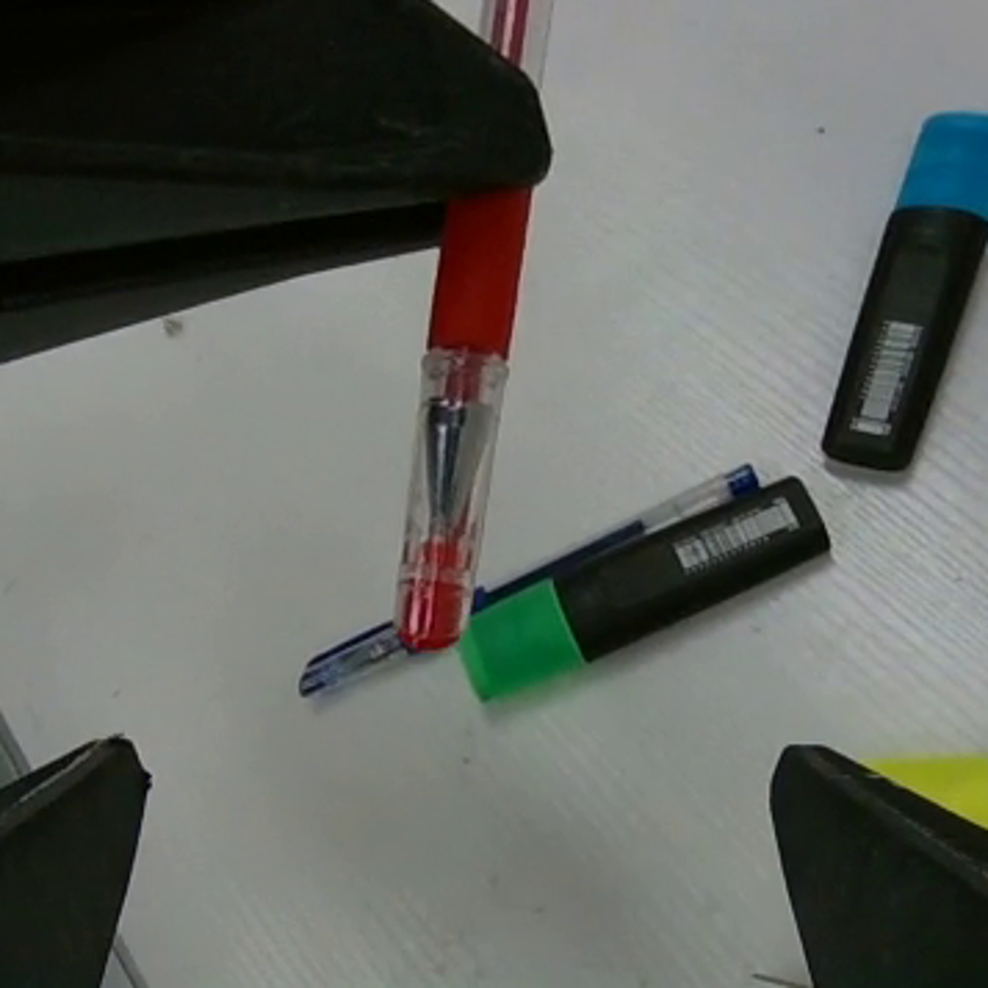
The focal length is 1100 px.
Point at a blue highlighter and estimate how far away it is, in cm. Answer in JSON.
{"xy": [936, 239], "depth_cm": 29.5}
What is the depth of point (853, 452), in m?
0.291
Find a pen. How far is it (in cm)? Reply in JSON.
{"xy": [369, 648], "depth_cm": 33.3}
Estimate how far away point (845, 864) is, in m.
0.120
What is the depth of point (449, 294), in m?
0.131
